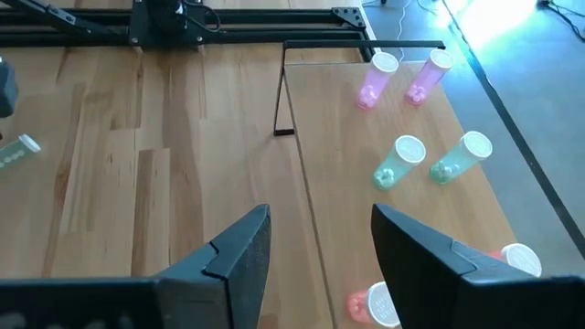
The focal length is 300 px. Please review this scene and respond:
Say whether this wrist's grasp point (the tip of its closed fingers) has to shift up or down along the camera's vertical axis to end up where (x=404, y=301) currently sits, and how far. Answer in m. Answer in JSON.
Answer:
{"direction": "down", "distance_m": 0.019}

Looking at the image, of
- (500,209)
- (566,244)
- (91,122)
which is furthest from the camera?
(566,244)

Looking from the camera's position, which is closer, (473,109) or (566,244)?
(566,244)

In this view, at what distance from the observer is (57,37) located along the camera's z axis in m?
0.491

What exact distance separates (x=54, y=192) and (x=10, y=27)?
32.0 centimetres

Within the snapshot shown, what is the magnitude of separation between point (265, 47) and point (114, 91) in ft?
0.892

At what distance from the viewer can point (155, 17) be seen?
1.629 ft

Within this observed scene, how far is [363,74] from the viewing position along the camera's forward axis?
1.184 ft

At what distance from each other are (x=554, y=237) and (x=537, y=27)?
168.7 centimetres

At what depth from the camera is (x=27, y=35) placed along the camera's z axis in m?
0.484

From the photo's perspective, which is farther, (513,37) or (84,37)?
(513,37)

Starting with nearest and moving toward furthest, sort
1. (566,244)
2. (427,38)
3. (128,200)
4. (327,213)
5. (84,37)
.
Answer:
(327,213)
(128,200)
(84,37)
(566,244)
(427,38)

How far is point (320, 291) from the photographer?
1.258 feet

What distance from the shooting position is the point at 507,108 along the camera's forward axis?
5.816 ft

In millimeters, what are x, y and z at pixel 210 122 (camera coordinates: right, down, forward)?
(-140, -66, 470)

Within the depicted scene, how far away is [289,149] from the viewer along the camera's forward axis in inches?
18.52

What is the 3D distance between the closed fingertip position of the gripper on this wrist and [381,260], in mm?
24

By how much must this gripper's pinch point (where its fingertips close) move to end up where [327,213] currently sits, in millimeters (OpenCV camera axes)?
(16, 26, 165)

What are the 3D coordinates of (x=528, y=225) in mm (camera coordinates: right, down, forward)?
(1118, 295, 1427)

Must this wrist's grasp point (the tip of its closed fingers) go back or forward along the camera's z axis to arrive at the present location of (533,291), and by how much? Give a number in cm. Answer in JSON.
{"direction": "back", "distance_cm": 6.6}

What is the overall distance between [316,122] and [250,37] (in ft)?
1.071

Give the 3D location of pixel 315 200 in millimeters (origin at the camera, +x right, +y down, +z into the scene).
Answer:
(16, 34, 278)

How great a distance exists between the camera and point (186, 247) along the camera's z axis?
1.252ft

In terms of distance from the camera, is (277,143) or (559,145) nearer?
(277,143)

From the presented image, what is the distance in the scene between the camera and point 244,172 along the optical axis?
17.35 inches

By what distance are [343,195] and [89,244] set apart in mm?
322

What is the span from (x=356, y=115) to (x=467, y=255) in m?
0.277
